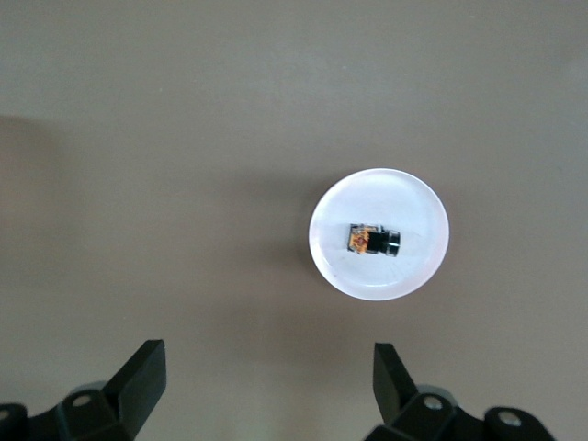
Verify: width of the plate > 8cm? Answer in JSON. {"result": true}
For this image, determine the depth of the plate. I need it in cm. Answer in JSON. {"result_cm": 47.5}
